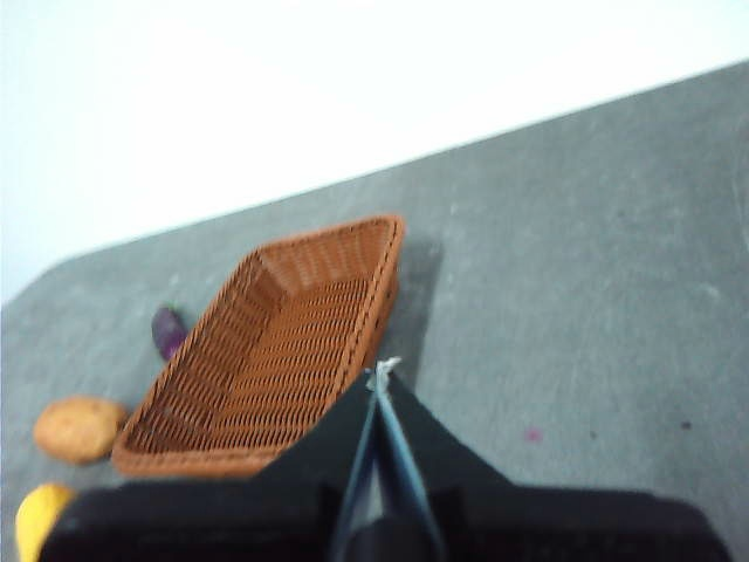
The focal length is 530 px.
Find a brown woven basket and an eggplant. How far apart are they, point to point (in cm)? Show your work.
Brown woven basket: at (289, 330), depth ≈ 52.5 cm
Eggplant: at (167, 328), depth ≈ 56.2 cm
Difference in the image plane ≈ 13.5 cm
Depth difference = 56.2 − 52.5 = 3.7 cm
Straight-line distance = √(difference in the image plane² + depth difference²) = √(13.5² + 3.7²) = 14.0 cm
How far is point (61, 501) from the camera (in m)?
0.407
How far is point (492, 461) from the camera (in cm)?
33.7
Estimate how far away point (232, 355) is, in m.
0.498
